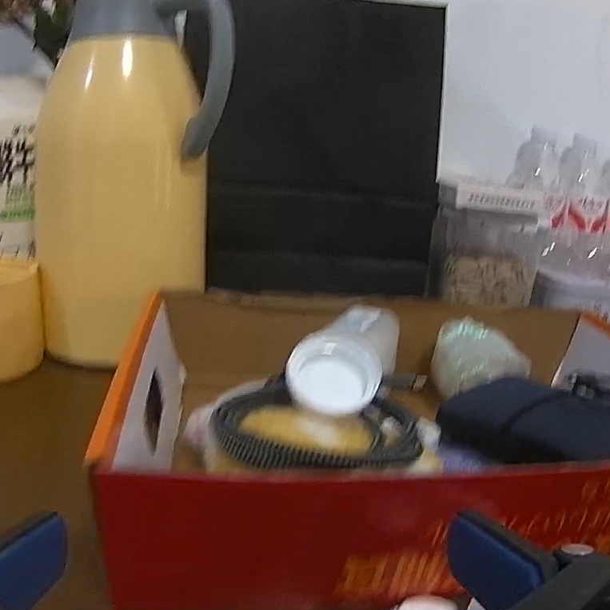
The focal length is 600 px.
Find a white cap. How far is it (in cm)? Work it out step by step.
Position in the image: (335, 369)
Opposite edges: (285, 374), (382, 374)
Size in the image = 382 − 285 = 97 px
Actual size ≈ 4.4 cm
Depth = focal length × actual size / size in the image = 600 × 4.4 / 97 = 27.2 cm
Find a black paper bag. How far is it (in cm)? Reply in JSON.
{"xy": [326, 141], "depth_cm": 53.6}
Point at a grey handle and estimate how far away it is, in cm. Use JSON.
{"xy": [171, 5], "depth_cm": 37.5}
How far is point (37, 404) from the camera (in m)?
0.39
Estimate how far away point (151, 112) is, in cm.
39.3
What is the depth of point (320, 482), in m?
0.19
